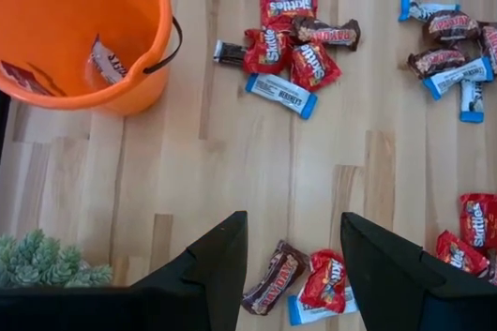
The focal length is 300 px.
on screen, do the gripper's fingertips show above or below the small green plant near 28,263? above
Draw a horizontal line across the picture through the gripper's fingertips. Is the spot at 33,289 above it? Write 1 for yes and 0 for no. 0
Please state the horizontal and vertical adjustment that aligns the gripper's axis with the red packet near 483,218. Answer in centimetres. right 27.7; down 14.1
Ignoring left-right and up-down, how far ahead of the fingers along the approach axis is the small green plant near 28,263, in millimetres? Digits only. 129
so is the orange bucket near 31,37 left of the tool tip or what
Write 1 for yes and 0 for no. 1
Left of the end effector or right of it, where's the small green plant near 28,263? left
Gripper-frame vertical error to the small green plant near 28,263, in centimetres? down 11.5
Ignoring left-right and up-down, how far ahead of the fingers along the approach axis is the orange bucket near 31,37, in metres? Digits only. 0.230
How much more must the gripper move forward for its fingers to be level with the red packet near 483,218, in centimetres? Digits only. 26.2
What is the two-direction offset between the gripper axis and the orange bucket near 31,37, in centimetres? left 24.7; up 7.9
